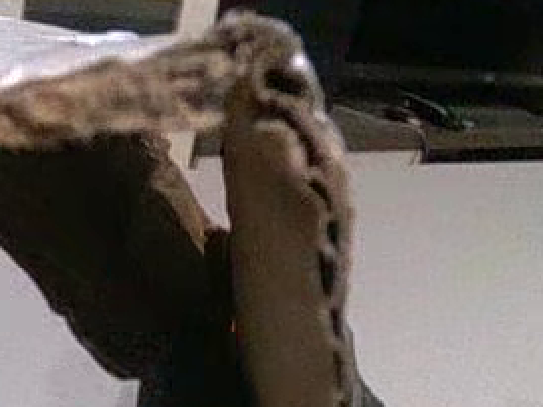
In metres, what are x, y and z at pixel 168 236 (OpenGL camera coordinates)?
(-0.010, -0.003, -0.081)

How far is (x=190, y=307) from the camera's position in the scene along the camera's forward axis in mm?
84

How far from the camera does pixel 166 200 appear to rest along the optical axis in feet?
0.262

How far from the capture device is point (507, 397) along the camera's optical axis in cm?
48.1

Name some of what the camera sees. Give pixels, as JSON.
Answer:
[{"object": "cardboard", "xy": [291, 341]}]

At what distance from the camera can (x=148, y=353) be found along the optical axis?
85 millimetres

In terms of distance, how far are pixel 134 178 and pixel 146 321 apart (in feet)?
0.052

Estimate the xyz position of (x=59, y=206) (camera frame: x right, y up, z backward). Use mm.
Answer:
(-20, 0, -75)

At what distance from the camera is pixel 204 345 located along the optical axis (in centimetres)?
8.3

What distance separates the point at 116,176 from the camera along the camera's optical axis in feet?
0.250

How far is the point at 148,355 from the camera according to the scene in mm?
85

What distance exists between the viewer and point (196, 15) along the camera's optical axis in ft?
3.638
